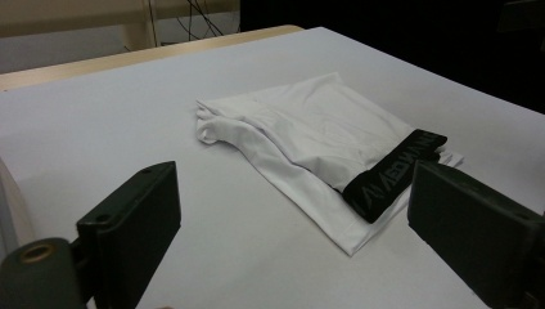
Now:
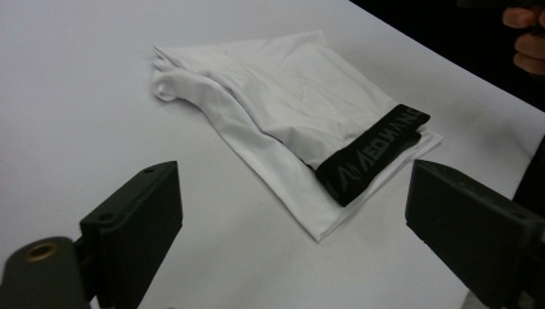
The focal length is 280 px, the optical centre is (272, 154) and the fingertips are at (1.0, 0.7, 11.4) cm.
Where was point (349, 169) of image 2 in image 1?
[372, 188]
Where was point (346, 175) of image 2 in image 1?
[370, 194]
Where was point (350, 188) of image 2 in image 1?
[375, 206]
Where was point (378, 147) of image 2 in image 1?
[399, 169]
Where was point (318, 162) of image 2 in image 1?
[343, 185]
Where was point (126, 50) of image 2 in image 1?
[174, 106]
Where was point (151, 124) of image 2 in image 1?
[197, 163]
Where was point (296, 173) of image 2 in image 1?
[325, 196]
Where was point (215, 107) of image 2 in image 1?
[250, 145]
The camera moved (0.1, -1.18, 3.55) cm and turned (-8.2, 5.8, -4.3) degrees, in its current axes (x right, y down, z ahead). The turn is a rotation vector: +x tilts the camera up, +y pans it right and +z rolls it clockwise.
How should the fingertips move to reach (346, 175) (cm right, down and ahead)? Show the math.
Match in image 1: (370, 194)
Lens distortion: small
Without the rotation = (370, 194) rotated by (8.2, -5.8, 4.3) degrees = (337, 159)
Parallax in y = 159 - 175 = -16 px
Pixels from centre = 159 - 154 = 5 px
Depth = (focal length × move down - pixels from centre × move ahead) / parallax = (280 × (-1.18) - 5 × 3.55) / (-16) = (-330.4 - 17.75) / (-16) = -348.15 / (-16) = 21.8 cm
Right of the camera = (x - centre x) × depth / focal length = (346 - 272) × 21.8 / 280 = 5.8 cm
Down from the camera = (y - centre y) × depth / focal length = (175 - 154) × 21.8 / 280 = 1.6 cm
From the fingertips = (right, down, depth) - fingertips = (5.8, 1.6, 21.8) - (1.0, 0.7, 11.4) = (4.8, 0.9, 10.4) cm
Between the fingers? no
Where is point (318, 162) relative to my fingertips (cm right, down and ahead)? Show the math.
Match in image 1: (343, 185)
Lens distortion: small
Without the rotation = (343, 185) rotated by (8.2, -5.8, 4.3) degrees = (312, 149)
Parallax in y = 149 - 162 = -13 px
Pixels from centre = 149 - 154 = -5 px
Depth = (focal length × move down - pixels from centre × move ahead) / parallax = (280 × (-1.18) - (-5) × 3.55) / (-13) = (-330.4 - (-17.75)) / (-13) = -312.65 / (-13) = 24.0 cm
Right of the camera = (x - centre x) × depth / focal length = (318 - 272) × 24.0 / 280 = 3.9 cm
Down from the camera = (y - centre y) × depth / focal length = (162 - 154) × 24.0 / 280 = 0.7 cm
From the fingertips = (right, down, depth) - fingertips = (3.9, 0.7, 24.0) - (1.0, 0.7, 11.4) = (2.9, 0.0, 12.6) cm
Between the fingers? no
